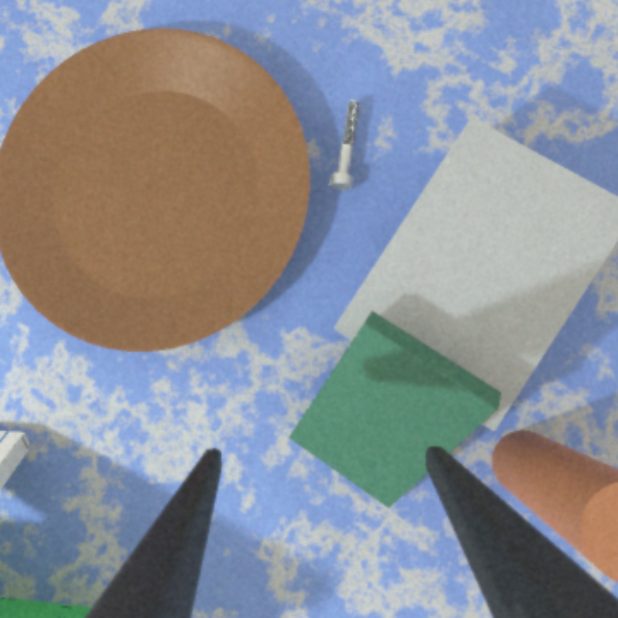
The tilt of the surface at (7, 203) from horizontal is 25°.
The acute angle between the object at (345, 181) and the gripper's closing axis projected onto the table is 80°.
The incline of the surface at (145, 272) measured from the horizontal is 0°.
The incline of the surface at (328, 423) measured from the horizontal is 40°.
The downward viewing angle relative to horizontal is 84°.
